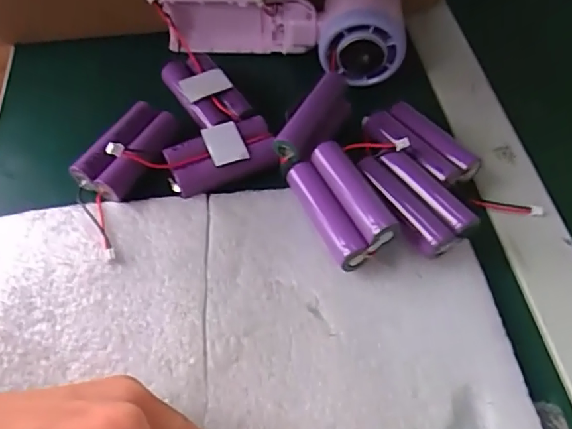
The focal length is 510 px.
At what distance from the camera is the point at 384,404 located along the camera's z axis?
23.6 centimetres

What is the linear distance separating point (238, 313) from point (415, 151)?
13.7 cm

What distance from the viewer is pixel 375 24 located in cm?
32.1

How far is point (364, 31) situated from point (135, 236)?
0.623 feet

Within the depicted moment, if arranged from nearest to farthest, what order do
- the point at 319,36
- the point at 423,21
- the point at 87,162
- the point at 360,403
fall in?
the point at 360,403 < the point at 87,162 < the point at 319,36 < the point at 423,21

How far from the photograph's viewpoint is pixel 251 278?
265 millimetres

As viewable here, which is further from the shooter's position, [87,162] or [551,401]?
[87,162]

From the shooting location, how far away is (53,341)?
0.24 meters

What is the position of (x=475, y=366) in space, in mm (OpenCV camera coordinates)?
(89, 71, 246)

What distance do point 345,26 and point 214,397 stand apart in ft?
0.76

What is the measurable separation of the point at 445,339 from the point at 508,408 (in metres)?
0.04

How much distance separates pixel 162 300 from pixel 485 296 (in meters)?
0.16

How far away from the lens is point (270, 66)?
37.9cm

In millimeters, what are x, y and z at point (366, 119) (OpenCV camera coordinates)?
(53, -62, 334)

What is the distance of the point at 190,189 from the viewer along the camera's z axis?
11.57 inches

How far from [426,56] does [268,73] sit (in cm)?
12.2

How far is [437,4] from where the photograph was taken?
424 millimetres

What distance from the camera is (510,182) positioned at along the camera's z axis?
0.32 meters

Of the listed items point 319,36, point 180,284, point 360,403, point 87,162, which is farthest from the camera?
point 319,36

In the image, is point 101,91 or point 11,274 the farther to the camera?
point 101,91

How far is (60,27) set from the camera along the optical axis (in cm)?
40.7

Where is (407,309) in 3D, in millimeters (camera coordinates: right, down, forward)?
(61, 48, 259)

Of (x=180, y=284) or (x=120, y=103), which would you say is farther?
(x=120, y=103)
